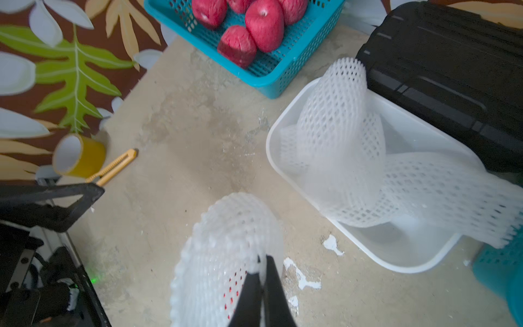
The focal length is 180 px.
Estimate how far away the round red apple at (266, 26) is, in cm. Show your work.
Real span ≈ 6.9 cm
Opposite edges: (246, 26), (284, 26)
Span in pixels = 284 − 246 = 38 px
Depth = focal length × real span / span in pixels = 180 × 6.9 / 38 = 32.7 cm
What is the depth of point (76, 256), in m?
0.398
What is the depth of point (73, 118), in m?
0.467
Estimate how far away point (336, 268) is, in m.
0.273
